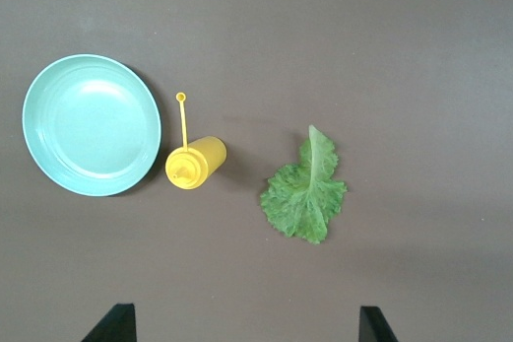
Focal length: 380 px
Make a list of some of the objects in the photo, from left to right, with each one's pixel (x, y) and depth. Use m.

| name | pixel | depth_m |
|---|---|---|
| turquoise plate | [91, 124] | 0.552 |
| yellow sauce bottle | [190, 165] | 0.410 |
| green lettuce leaf | [300, 200] | 0.550 |

